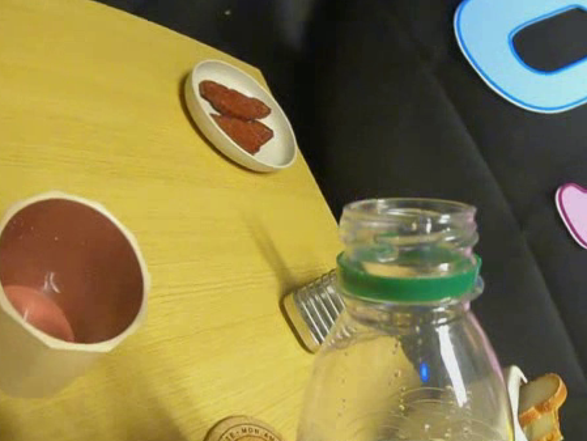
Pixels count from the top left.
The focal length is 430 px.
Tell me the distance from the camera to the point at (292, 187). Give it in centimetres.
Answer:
69.2 cm from the camera.
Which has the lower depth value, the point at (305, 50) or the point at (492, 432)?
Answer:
That's the point at (492, 432).
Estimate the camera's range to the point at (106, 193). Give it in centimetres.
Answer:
That's 37.8 cm.
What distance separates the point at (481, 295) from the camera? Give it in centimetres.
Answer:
That's 61.0 cm.
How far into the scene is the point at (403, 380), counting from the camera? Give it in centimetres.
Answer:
Estimated at 7.9 cm.
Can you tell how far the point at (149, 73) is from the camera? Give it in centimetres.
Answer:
That's 59.6 cm.
